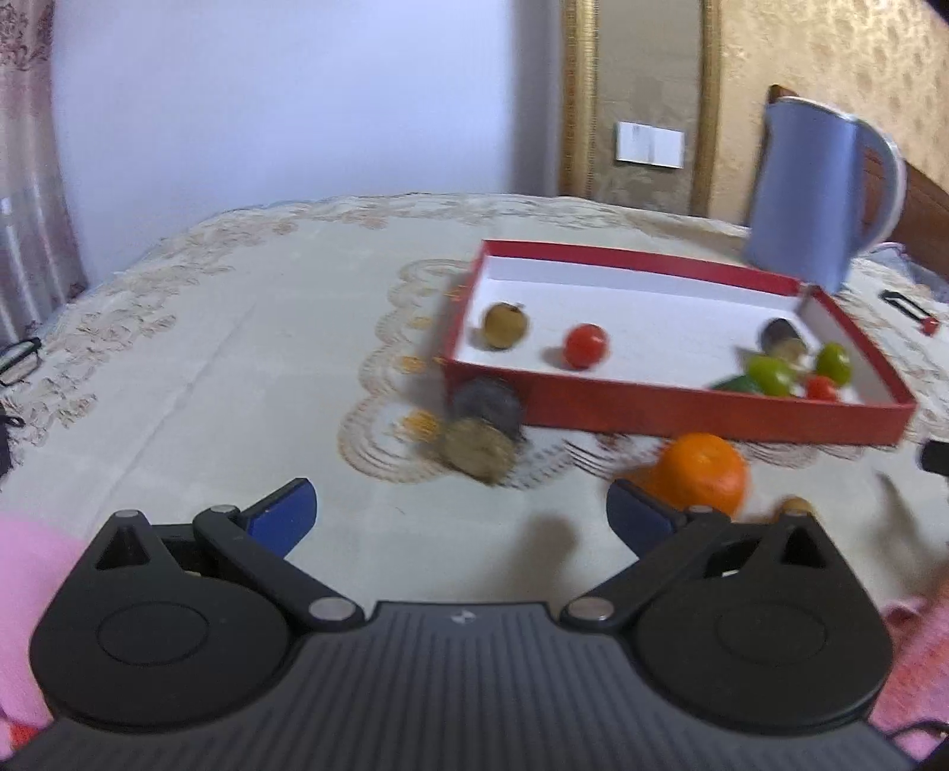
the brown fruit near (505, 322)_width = 27 mm
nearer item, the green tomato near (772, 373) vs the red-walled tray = The green tomato
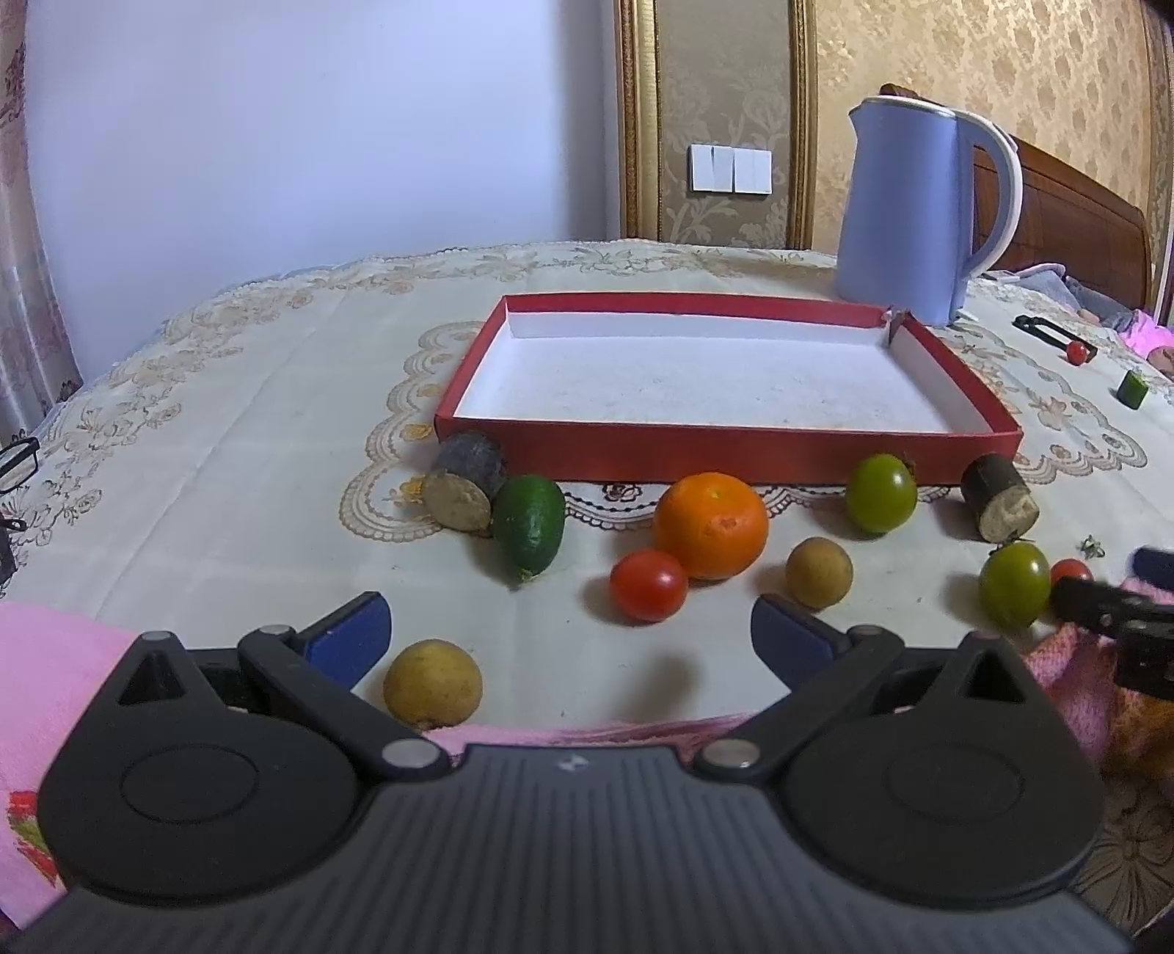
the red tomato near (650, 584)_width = 26 mm
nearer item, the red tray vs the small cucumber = The small cucumber
